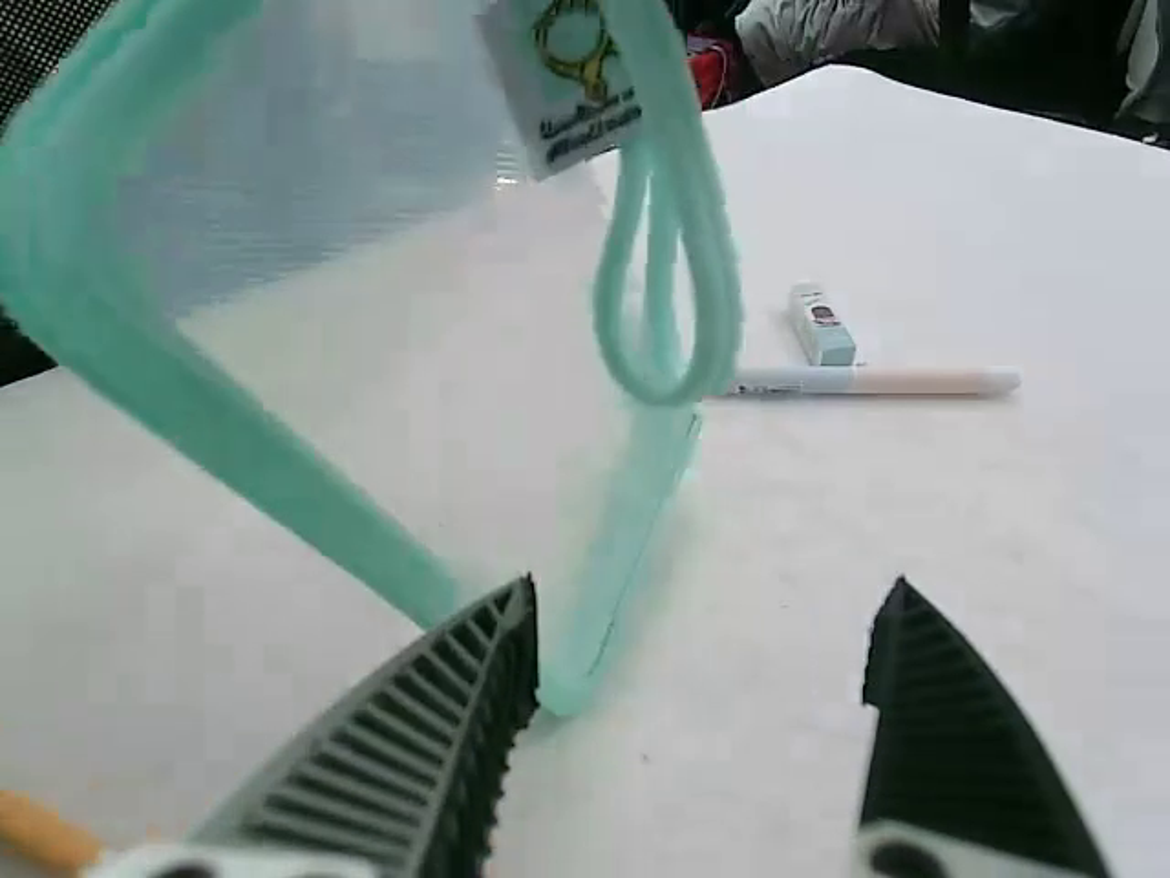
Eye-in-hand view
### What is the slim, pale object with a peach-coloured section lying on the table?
It looks like a pen or marker.

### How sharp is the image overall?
Somewhat soft and grainy

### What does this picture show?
A robot gripper's dark, ridged fingers reach over a white table where a clear pouch with mint-green edging stands near a pen and a small eraser-like block.

### how wide would u say the small pale-green block at [823, 328] is
I need it in mm.
about 22 mm

### The white pen at [869, 383] is how far from the camera in mm?
about 374 mm

